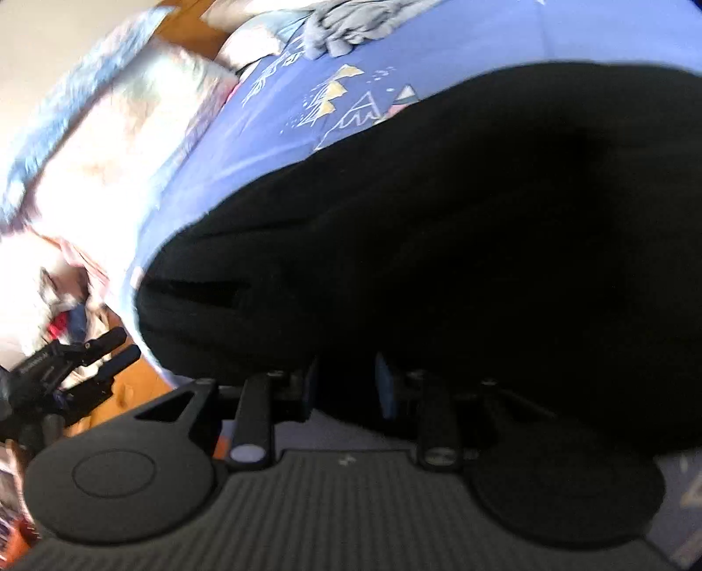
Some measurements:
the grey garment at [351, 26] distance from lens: 37 cm.
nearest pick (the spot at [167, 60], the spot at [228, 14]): The spot at [167, 60].
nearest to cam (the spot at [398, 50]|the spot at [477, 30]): The spot at [477, 30].
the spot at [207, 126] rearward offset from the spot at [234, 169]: 20 cm.
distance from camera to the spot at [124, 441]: 5 cm.
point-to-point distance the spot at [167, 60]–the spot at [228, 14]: 44 cm.
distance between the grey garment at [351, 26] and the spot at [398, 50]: 8 cm.
